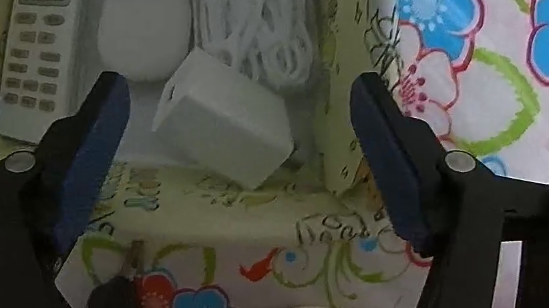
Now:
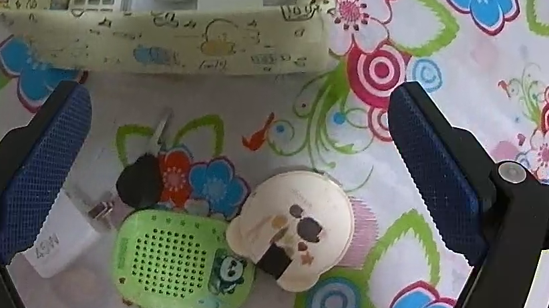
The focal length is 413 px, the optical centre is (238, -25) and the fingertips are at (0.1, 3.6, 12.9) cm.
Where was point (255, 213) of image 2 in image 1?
out of view
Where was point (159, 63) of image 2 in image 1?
[120, 197]
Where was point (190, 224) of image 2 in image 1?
out of view
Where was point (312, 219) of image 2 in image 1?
out of view
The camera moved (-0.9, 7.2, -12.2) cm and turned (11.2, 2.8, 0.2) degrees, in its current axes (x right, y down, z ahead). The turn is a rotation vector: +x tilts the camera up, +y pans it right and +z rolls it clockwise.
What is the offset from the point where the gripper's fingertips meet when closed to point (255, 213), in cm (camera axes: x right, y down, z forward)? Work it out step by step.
Same point in image 1: out of view, so can't triangulate
Depth ~ 22.4 cm
Right of the camera ~ 1.0 cm
Down from the camera ~ 14.7 cm
From the fingertips = (right, down, depth) - fingertips = (1.0, 14.7, 22.4) - (0.1, 3.6, 12.9) = (0.9, 11.1, 9.5) cm
Between the fingers? no
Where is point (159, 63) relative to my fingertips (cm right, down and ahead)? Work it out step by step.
Same point in image 1: (120, 197)
Lens distortion: too large to triangulate
Depth ~ 25.8 cm
Right of the camera ~ -5.1 cm
Down from the camera ~ 5.7 cm
From the fingertips = (right, down, depth) - fingertips = (-5.1, 5.7, 25.8) - (0.1, 3.6, 12.9) = (-5.2, 2.1, 12.9) cm
Between the fingers? no
